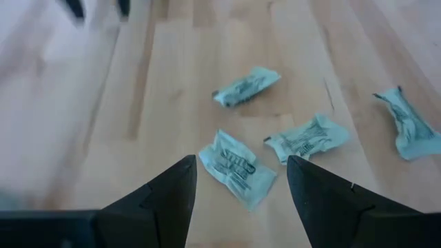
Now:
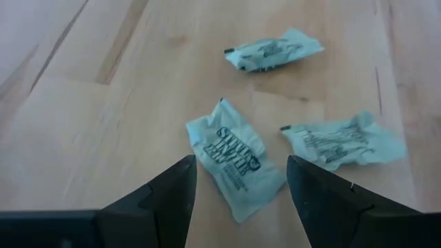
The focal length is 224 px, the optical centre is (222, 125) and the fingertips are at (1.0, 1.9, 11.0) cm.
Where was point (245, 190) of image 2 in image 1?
[249, 189]
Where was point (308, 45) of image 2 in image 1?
[270, 76]
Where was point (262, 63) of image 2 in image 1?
[240, 97]
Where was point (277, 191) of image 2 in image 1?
[271, 184]
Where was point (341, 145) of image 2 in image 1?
[308, 141]
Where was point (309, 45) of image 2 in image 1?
[271, 76]
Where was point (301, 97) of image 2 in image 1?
[274, 114]
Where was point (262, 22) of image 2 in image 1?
[234, 65]
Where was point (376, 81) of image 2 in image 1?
[326, 88]
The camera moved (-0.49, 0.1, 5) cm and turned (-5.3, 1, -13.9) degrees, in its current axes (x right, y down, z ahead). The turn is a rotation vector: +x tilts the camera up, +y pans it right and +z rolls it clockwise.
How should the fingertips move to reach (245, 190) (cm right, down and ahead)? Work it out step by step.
Same point in image 1: (249, 189)
Lens distortion: small
With the camera's turn undone = (249, 189) rotated by (5.3, -1, 13.9) degrees = (231, 171)
Shift in y = 171 − 190 = -19 px
Pixels from centre = 171 − 125 = 46 px
Depth = (focal length × move down − pixels from centre × move ahead) / shift = (224 × 0.1 − 46 × 5) / (-19) = (22.4 − 230) / (-19) = -207.6 / (-19) = 10.9 cm
Right of the camera = (x − centre x) × depth / focal length = (245 − 222) × 10.9 / 224 = 1.1 cm
Down from the camera = (y − centre y) × depth / focal length = (190 − 125) × 10.9 / 224 = 3.2 cm
From the fingertips = (right, down, depth) − fingertips = (1.1, 3.2, 10.9) − (1.0, 1.9, 11.0) = (0.1, 1.3, -0.1) cm
Between the fingers? maybe
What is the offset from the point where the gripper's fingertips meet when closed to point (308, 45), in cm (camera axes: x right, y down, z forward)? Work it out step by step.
Same point in image 1: (270, 76)
Lens distortion: small
With the camera's turn undone = (270, 76) rotated by (5.3, -1, 13.9) degrees = (280, 67)
Shift in x = 280 − 308 = -28 px
Pixels from centre = 280 − 222 = 58 px
Depth = (focal length × move right − pixels from centre × move ahead) / shift = (224 × (-0.49) − 58 × 5) / (-28) = (-109.76 − 290) / (-28) = -399.76 / (-28) = 14.3 cm
Right of the camera = (x − centre x) × depth / focal length = (308 − 222) × 14.3 / 224 = 5.5 cm
Down from the camera = (y − centre y) × depth / focal length = (45 − 125) × 14.3 / 224 = -5.1 cm
From the fingertips = (right, down, depth) − fingertips = (5.5, -5.1, 14.3) − (1.0, 1.9, 11.0) = (4.5, -7.0, 3.3) cm
Between the fingers? no
